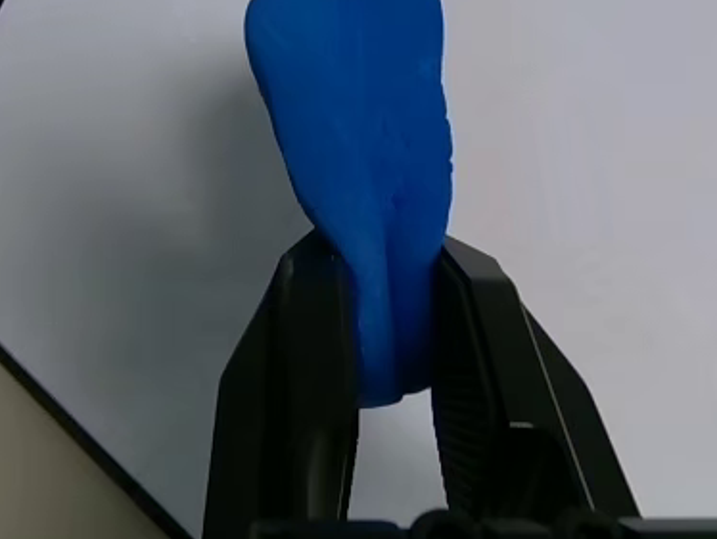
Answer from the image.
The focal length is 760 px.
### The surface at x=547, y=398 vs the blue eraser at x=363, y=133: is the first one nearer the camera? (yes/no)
yes

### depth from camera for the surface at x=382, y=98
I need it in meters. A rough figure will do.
0.11 m

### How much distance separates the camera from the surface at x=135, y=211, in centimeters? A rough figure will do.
22 cm

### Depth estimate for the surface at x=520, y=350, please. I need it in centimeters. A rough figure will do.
9 cm

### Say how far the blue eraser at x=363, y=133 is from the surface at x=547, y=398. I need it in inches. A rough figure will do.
2 in

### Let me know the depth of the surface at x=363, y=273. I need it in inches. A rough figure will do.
4 in

